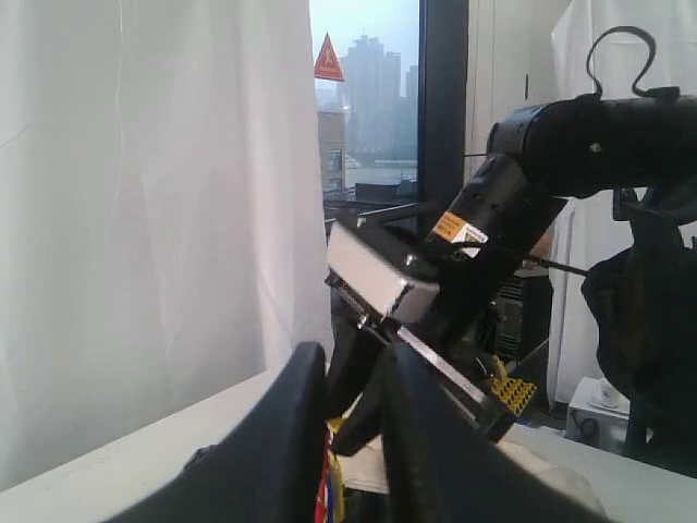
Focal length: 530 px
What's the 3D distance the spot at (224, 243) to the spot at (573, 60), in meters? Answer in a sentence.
The vector from the spot at (224, 243) to the spot at (573, 60) has a length of 1.90 m.
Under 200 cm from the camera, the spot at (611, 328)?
yes
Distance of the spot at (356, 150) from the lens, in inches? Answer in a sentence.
The distance from the camera to the spot at (356, 150) is 88 in.
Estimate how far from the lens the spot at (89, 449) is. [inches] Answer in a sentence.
The distance from the camera to the spot at (89, 449) is 32 in.
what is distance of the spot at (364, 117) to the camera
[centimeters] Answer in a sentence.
The range from the camera to the spot at (364, 117) is 223 cm.
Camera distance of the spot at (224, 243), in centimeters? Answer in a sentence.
The camera sees the spot at (224, 243) at a depth of 94 cm.
